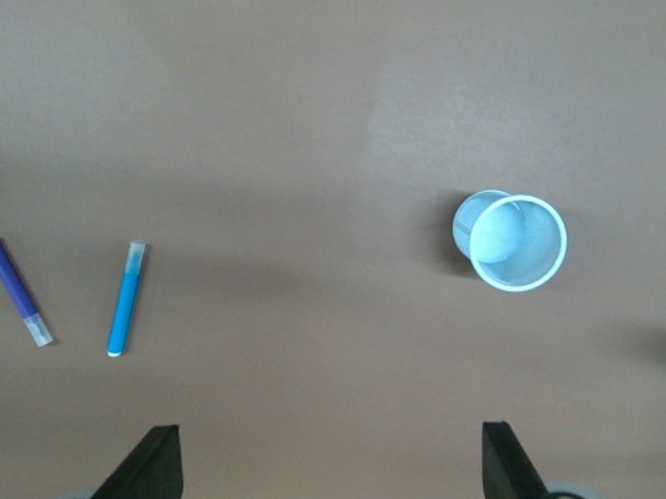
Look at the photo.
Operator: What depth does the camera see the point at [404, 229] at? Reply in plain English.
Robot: I'd say 55.5 centimeters.
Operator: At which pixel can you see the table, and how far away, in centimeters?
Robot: [333, 455], 60.6 centimeters
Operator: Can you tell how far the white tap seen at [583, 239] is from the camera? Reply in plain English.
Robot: I can't see the white tap here.
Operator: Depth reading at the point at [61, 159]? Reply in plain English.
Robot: Maybe 56.1 centimeters.
